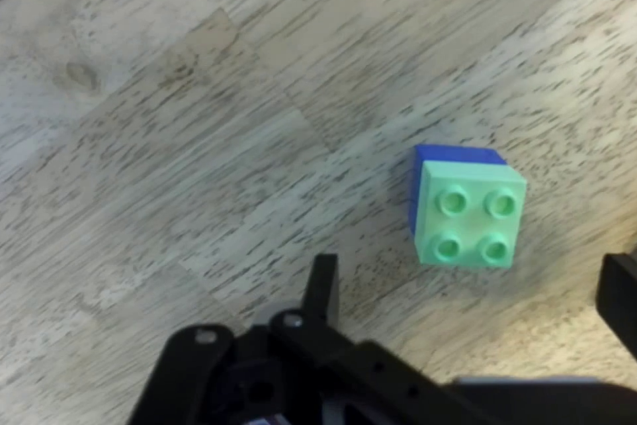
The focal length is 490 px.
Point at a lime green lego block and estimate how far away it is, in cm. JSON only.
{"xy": [471, 193], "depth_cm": 15.2}
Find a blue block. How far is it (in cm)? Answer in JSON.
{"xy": [427, 152], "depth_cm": 17.4}
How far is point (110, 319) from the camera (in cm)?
21.1
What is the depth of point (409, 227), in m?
0.198
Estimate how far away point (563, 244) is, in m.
0.207
